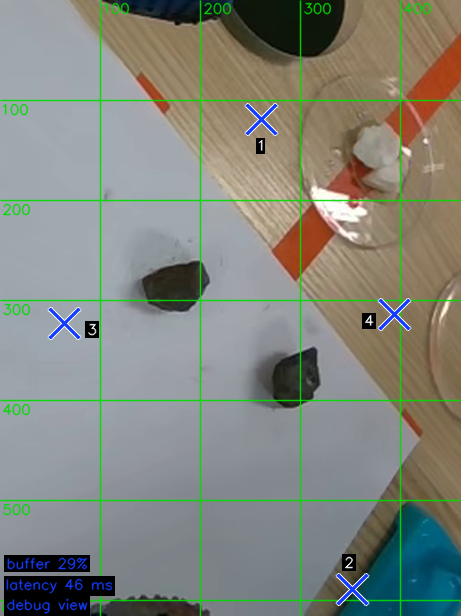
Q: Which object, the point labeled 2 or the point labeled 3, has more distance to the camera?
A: Farther: the point labeled 2
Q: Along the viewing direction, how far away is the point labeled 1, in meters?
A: Close to 0.397 meters.
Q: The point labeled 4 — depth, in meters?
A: Roughly 0.449 meters from the viewpoint.
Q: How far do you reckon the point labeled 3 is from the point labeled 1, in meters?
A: About 0.159 meters.
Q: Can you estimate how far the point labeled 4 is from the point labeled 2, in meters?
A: My estimate is 0.162 meters.
